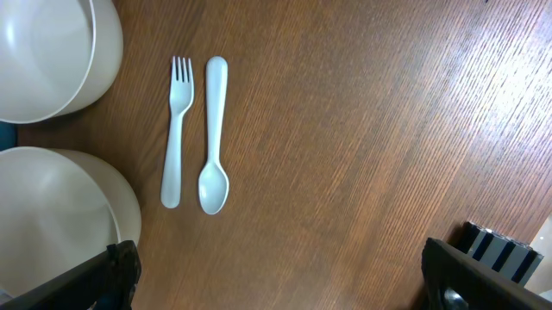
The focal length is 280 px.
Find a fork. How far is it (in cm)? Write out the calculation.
Location: (181, 97)
Edge pixels: (171, 208), (184, 58)
Span in pixels = sqrt((184 - 171)**2 + (208 - 58)**2) = 151 px
Physical span ~ 16.1 cm
Depth = focal length * physical span / span in pixels = 280 * 16.1 / 151 = 29.9 cm
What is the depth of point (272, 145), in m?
0.29
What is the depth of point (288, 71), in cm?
27.6
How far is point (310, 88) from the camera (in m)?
0.28
